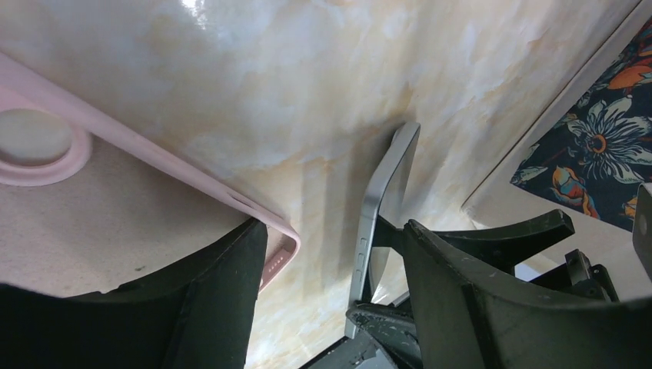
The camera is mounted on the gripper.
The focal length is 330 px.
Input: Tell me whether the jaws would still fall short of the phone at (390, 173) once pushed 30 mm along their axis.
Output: nope
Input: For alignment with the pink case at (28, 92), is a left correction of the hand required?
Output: yep
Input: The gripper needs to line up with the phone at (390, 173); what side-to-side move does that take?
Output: 26 mm to the right
